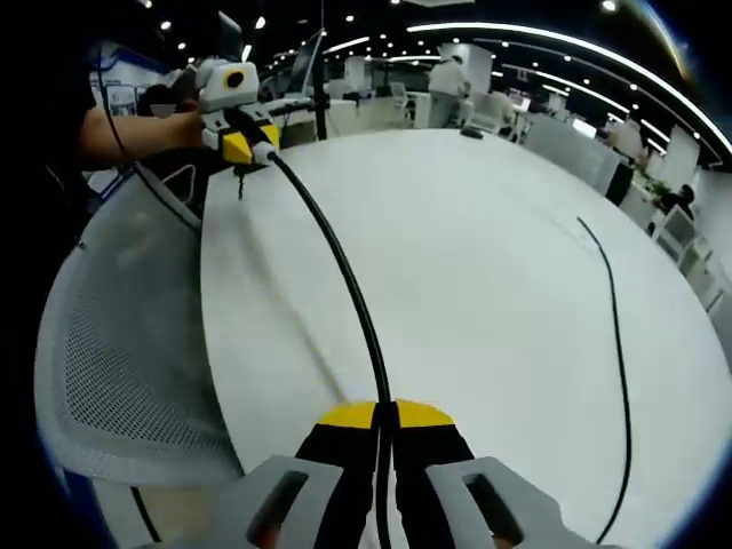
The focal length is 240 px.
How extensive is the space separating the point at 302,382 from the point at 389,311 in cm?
10.4

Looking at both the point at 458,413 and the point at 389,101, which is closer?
the point at 458,413

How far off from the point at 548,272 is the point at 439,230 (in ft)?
0.552

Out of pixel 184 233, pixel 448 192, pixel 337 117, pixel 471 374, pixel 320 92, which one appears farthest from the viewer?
pixel 337 117

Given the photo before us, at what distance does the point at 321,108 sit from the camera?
67.8 centimetres

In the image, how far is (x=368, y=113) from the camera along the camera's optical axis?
424.9cm

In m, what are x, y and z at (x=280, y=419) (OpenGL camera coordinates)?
(-0.074, -0.105, -0.157)

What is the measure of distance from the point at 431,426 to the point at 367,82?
6.358m

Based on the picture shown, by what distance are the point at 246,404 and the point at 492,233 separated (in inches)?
14.47

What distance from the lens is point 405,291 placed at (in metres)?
0.248

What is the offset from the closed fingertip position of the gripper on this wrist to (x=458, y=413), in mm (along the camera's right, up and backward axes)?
(61, -40, -38)

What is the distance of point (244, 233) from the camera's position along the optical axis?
31.8 cm

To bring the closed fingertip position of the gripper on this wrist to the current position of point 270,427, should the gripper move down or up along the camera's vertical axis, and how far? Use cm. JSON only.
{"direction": "down", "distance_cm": 5.0}

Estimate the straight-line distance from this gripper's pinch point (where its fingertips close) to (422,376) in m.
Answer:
0.071

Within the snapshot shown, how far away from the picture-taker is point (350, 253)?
0.941ft

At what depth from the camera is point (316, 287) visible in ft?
0.820

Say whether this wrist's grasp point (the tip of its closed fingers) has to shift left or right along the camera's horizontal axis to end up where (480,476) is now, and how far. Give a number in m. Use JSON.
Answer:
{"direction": "right", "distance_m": 0.024}

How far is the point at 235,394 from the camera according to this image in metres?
0.167

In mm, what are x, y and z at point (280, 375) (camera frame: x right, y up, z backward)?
(-80, -77, -183)

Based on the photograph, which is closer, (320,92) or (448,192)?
(448,192)

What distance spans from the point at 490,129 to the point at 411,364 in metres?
3.448

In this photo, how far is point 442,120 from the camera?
3333 millimetres

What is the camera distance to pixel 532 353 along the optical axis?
195mm

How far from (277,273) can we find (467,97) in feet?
13.261

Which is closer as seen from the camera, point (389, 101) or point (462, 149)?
point (462, 149)

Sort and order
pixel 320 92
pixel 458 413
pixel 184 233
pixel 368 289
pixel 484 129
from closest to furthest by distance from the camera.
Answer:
pixel 458 413 < pixel 368 289 < pixel 184 233 < pixel 320 92 < pixel 484 129

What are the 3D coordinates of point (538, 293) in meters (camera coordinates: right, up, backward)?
(0.199, -0.012, -0.248)
